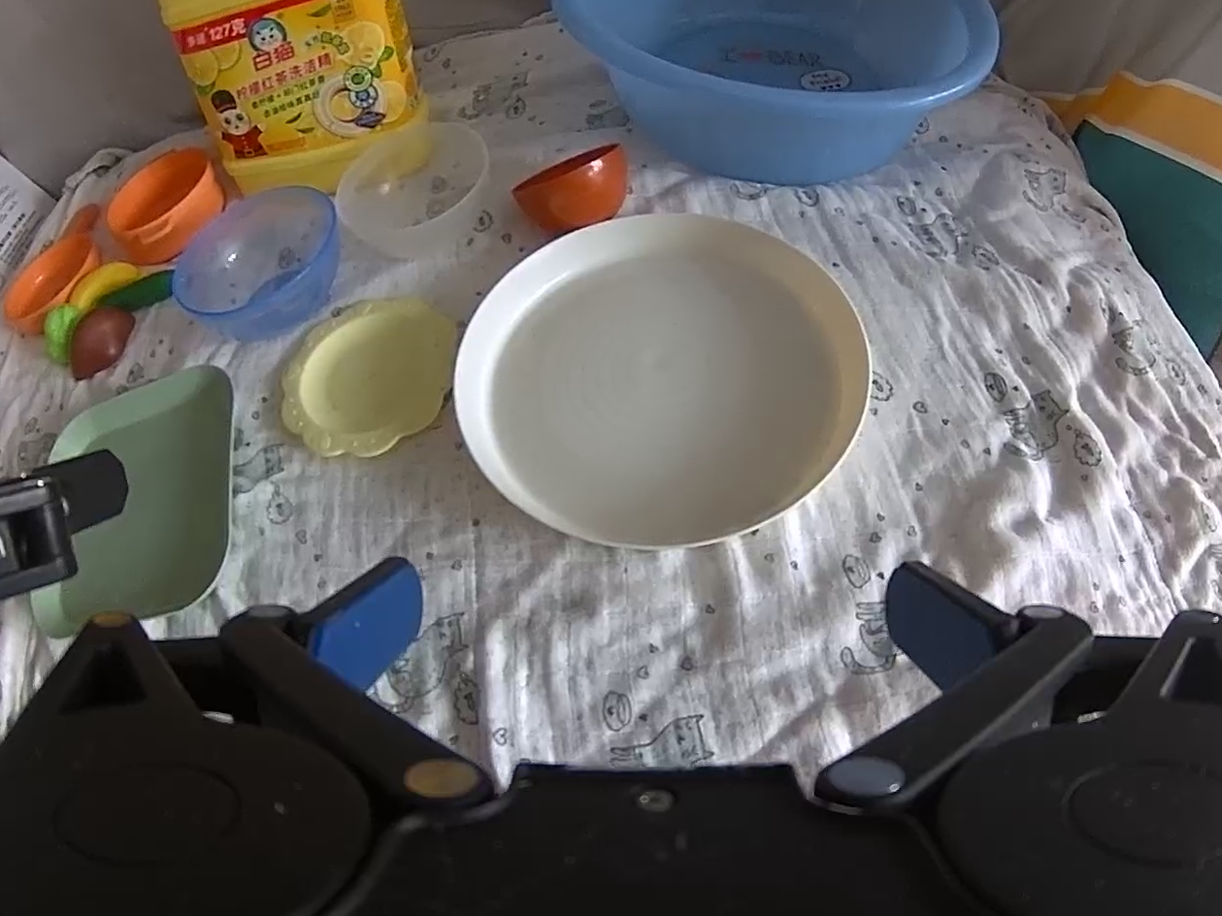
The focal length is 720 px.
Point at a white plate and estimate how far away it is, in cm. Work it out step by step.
Position in the image: (664, 378)
Edges: (453, 382), (871, 382)
Apparent span = 871 − 453 = 418 px
True span ≈ 18.9 cm
Distance = focal length × true span ÷ apparent span = 720 × 18.9 ÷ 418 = 32.6 cm
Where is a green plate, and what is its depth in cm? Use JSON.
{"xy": [159, 500], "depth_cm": 30.3}
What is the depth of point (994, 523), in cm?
27.6
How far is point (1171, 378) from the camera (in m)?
0.32
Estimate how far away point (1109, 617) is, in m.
0.25
